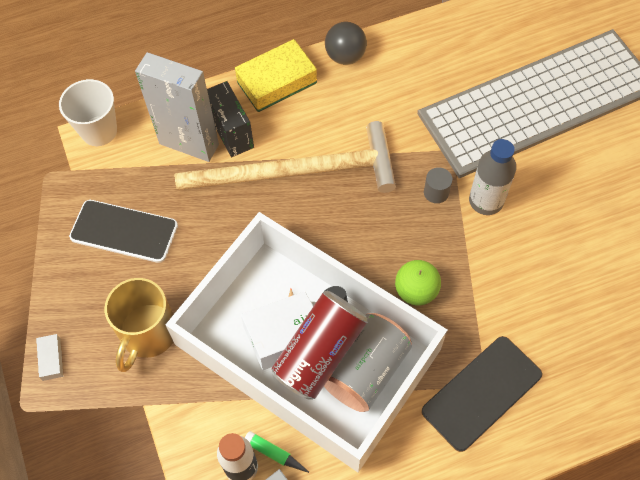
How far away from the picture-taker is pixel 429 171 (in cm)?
124.0

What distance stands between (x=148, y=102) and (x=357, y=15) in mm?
1311

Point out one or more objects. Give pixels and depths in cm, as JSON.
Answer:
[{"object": "cup", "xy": [88, 108], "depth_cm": 131.8}, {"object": "can", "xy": [319, 345], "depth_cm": 102.7}]

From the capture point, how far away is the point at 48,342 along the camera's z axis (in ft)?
3.79

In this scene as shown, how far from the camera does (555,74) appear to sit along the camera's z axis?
134.3cm

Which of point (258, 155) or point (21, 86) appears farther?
point (21, 86)

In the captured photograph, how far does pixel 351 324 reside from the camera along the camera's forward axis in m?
1.03

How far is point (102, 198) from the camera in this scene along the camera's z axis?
127.4 cm

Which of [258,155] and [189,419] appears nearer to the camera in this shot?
[189,419]

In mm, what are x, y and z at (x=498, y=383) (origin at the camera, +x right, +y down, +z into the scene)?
(235, 189, 1131)

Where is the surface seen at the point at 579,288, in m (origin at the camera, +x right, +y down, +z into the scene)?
(0.362, 0.068, 1.199)

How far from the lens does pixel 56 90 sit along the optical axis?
2302mm

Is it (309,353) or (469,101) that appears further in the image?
(469,101)

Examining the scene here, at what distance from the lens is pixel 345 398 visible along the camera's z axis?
109.5 centimetres

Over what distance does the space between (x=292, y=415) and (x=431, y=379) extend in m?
0.20

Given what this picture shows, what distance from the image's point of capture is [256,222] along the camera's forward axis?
1.17 meters

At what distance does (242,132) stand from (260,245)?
0.17 metres

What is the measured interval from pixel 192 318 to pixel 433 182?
391 millimetres
